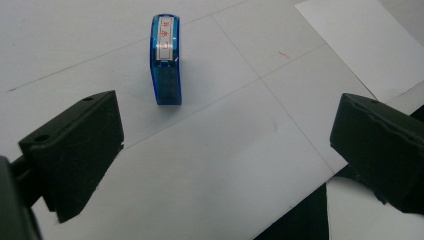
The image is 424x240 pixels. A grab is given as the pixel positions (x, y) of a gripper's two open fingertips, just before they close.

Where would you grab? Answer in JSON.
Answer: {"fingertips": [[140, 64], [194, 65]]}

